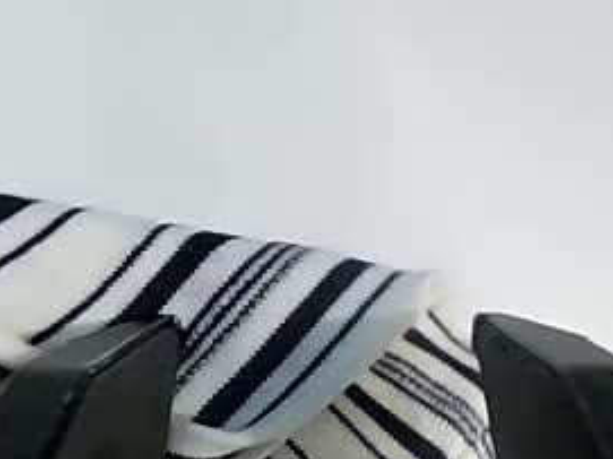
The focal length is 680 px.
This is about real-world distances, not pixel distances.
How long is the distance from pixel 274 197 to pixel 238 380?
38 mm

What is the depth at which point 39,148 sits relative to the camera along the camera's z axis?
11.4 cm

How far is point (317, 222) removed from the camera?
0.135 m

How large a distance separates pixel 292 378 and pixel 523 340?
0.146 ft

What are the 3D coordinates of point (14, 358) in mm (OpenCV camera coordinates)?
(-40, 18, 95)

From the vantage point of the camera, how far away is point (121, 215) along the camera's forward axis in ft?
0.378

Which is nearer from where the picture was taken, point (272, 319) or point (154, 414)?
point (154, 414)

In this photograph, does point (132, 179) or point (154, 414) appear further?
point (132, 179)

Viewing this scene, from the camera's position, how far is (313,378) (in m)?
0.117

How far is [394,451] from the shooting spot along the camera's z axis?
11.7 centimetres

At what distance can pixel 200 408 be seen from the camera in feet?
0.348

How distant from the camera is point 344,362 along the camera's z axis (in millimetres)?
121

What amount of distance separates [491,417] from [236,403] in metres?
0.041

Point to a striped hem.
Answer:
[295,387]

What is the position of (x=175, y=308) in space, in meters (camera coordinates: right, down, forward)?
(-0.021, 0.013, 0.112)

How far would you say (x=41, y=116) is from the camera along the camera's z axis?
0.117 m
